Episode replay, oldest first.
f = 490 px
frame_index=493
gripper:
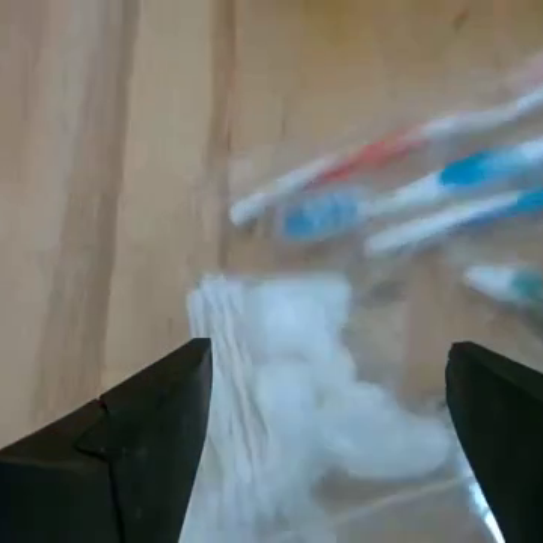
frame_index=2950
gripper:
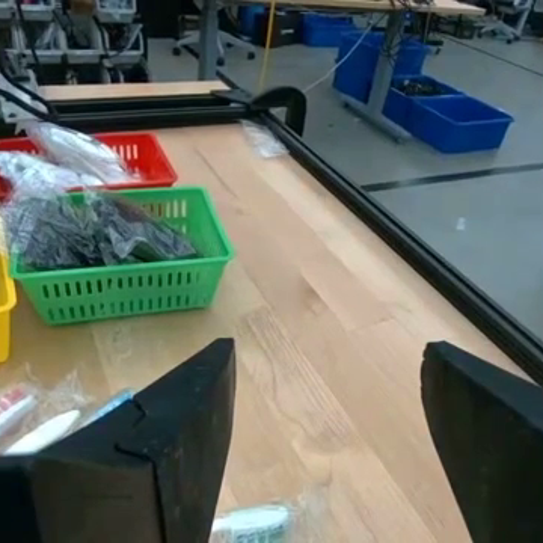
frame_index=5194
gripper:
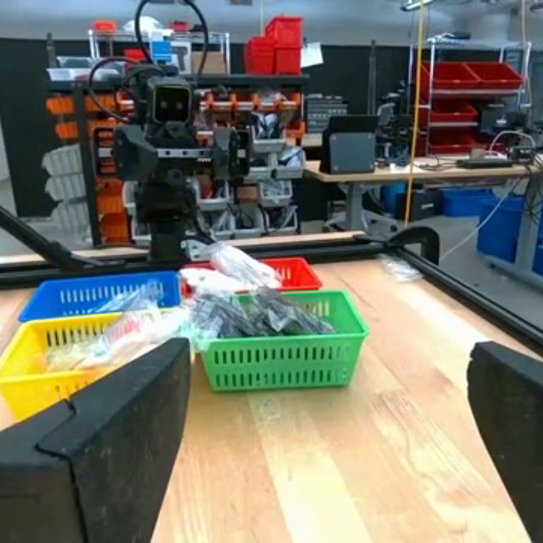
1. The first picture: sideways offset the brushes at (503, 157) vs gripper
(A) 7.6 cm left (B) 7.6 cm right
B
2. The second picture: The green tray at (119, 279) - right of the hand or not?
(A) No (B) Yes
A
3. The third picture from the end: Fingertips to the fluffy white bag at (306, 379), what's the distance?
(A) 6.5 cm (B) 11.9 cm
A
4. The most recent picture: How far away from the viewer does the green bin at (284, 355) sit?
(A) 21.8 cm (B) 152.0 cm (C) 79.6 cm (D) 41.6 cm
D
